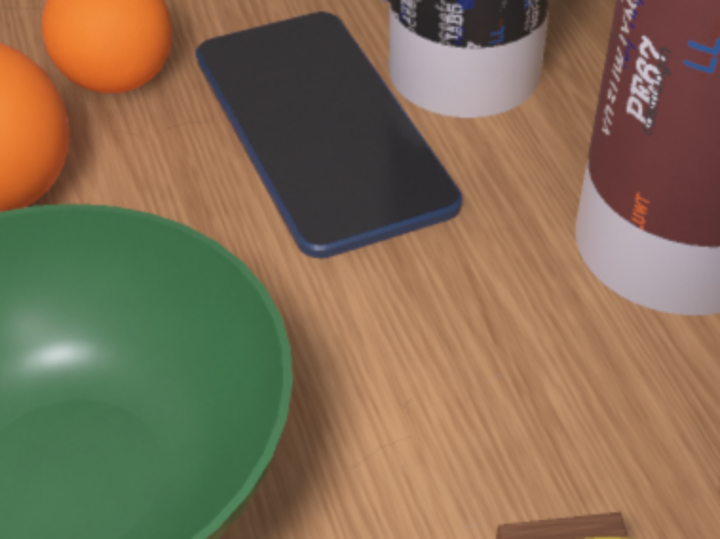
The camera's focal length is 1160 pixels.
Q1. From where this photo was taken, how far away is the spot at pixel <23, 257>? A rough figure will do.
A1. 44 centimetres

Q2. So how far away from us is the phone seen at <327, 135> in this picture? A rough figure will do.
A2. 54 centimetres

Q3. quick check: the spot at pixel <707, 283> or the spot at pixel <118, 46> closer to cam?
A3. the spot at pixel <707, 283>

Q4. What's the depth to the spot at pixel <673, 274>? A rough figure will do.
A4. 46 centimetres

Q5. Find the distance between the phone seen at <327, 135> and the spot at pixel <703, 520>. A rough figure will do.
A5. 24 centimetres

